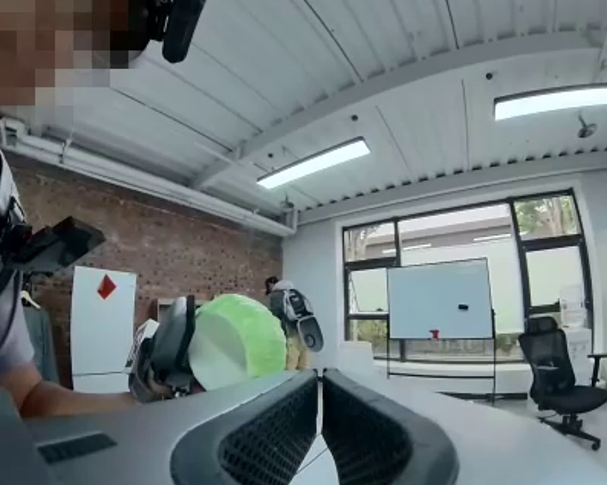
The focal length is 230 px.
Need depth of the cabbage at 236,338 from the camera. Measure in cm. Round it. 17 centimetres.
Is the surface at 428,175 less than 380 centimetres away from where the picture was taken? Yes.
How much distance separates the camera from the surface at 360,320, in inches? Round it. 139 inches.
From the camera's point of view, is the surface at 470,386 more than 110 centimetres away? Yes.
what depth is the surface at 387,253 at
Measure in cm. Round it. 344 centimetres.
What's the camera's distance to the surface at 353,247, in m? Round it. 3.80 metres.
